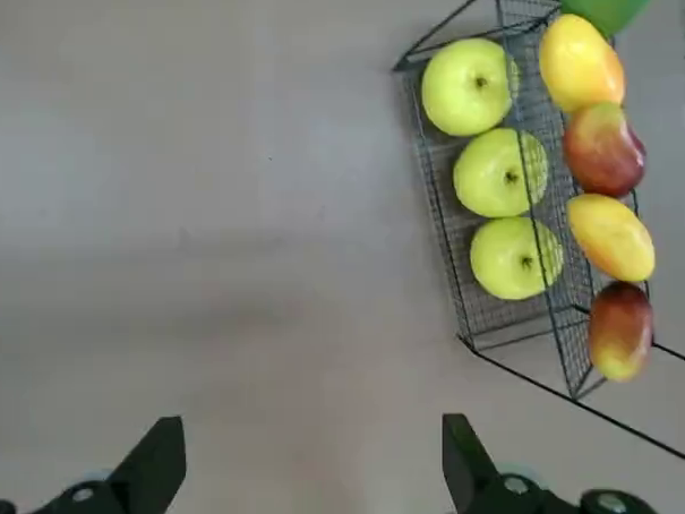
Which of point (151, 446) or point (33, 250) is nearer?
point (151, 446)

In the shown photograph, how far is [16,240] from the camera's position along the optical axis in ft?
1.929

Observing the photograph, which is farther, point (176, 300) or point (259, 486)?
point (259, 486)

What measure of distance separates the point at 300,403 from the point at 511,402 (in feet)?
1.065

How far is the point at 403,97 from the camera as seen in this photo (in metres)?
0.595

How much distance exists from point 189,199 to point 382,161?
0.880ft

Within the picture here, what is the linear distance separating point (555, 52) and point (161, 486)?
43.7 cm

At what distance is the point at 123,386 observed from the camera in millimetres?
629

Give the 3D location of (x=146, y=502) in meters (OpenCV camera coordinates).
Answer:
(-0.050, 0.063, 0.111)

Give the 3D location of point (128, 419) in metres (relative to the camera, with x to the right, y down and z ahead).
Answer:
(-0.316, 0.240, 0.637)

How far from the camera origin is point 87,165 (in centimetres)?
58.1

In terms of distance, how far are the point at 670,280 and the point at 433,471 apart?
46.4 centimetres

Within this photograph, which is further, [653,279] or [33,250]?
[653,279]

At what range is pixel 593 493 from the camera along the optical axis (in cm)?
9.2

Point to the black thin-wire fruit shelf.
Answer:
[487,296]

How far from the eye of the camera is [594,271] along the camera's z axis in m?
0.647

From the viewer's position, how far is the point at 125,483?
4.12 inches

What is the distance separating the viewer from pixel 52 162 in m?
0.577
